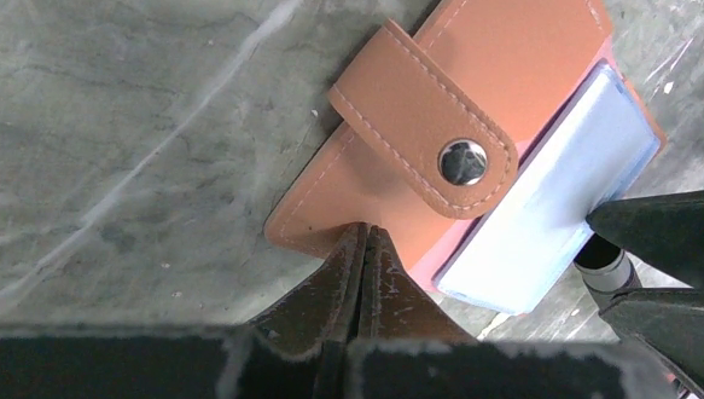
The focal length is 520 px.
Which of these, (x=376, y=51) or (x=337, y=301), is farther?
(x=376, y=51)

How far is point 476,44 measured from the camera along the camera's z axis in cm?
12.9

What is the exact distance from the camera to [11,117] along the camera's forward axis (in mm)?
92

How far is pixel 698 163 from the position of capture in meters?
0.280

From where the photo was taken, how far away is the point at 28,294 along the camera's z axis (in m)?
0.113

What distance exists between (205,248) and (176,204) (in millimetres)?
16

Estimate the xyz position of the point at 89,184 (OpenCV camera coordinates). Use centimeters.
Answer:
(-5.1, -0.3, 10.6)

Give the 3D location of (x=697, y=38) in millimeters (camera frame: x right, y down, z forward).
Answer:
(143, -67, 202)

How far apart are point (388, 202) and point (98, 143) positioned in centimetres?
7.5

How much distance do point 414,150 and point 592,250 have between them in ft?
0.504

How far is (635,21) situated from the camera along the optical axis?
173 mm

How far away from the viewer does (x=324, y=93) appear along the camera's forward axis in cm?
12.3

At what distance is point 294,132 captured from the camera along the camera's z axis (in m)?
0.125

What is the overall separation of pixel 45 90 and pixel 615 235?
0.660ft

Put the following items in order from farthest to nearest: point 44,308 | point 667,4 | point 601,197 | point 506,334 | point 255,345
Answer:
point 506,334
point 601,197
point 667,4
point 44,308
point 255,345

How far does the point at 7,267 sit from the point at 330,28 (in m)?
0.081

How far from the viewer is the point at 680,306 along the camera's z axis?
158 mm

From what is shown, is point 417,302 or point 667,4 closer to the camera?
point 417,302

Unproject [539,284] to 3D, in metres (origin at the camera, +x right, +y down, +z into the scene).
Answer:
(0.080, 0.037, 0.220)

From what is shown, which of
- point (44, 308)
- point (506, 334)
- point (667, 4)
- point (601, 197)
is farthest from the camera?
point (506, 334)

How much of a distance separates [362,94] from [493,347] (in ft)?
0.302

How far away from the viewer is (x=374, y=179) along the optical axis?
14.1 centimetres

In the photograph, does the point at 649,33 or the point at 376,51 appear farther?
the point at 649,33
